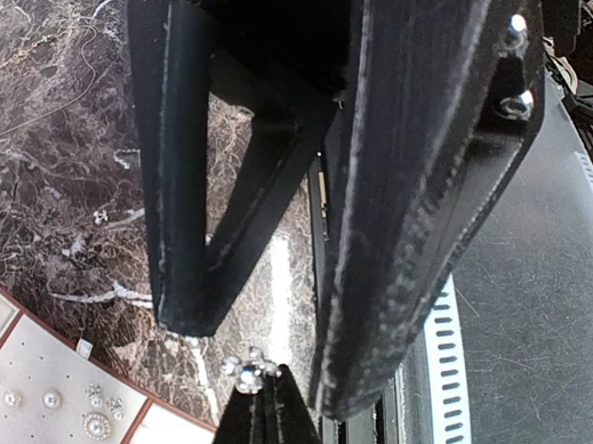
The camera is 255 millimeters above the table.
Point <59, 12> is 0 millimeters above the table.
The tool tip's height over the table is 151 millimeters.
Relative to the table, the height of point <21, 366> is 23 millimeters.
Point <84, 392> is 23 millimeters above the table.
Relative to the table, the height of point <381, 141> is 223 millimeters.
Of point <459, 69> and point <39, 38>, point <39, 38> is lower.
